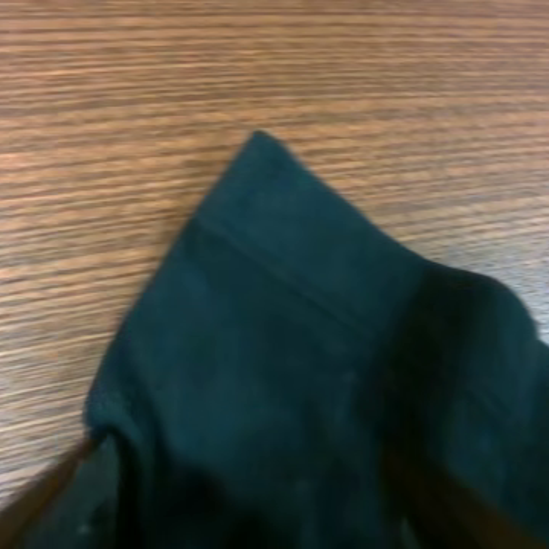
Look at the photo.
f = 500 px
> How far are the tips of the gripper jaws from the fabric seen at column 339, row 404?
26 mm
